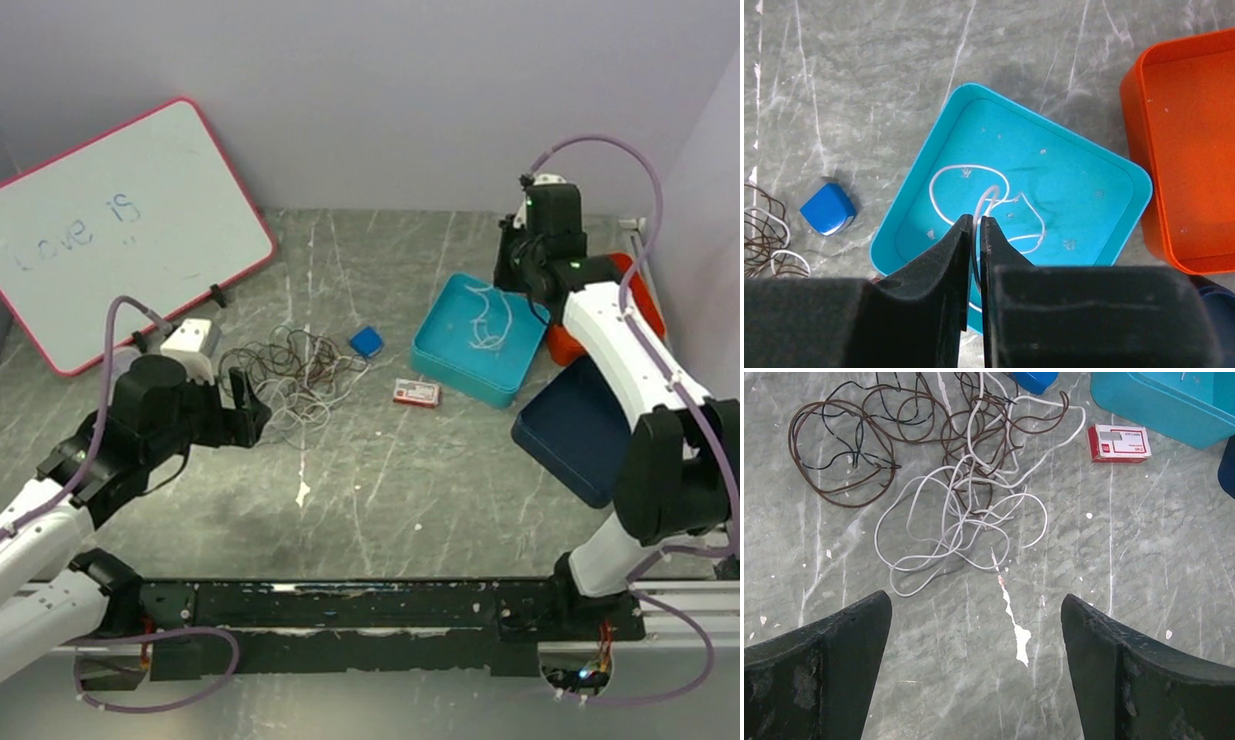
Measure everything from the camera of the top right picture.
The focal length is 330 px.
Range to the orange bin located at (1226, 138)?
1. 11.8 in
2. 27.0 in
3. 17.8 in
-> 1
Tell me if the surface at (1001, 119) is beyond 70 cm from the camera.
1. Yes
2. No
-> 2
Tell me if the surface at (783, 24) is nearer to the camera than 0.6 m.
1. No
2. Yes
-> 2
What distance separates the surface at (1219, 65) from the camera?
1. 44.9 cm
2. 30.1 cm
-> 2
